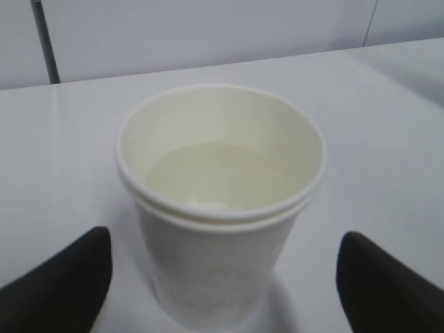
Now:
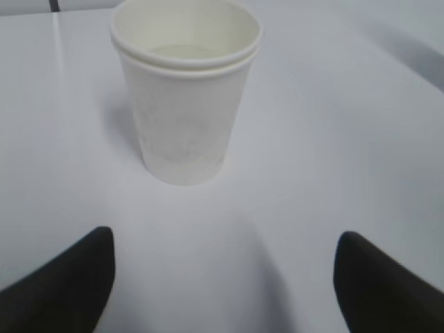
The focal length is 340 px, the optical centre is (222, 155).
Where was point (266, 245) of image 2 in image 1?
out of view
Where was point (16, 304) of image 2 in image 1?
on the gripper
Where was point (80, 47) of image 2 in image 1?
[81, 126]
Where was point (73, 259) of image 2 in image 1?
on the gripper
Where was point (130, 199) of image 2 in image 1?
out of view
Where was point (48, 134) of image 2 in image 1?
[35, 253]
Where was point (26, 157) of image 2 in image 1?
hidden
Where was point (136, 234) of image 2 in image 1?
out of view
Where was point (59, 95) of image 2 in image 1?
[52, 193]
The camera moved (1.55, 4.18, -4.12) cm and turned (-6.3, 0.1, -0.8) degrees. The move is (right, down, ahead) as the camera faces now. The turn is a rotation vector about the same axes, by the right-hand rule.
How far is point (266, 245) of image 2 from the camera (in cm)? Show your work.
Match in image 1: out of view, so can't triangulate
Estimated depth ~ 17.4 cm
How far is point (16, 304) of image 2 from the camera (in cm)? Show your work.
Match in image 1: it moves with the camera, so can't triangulate
Estimated depth ~ 6.9 cm
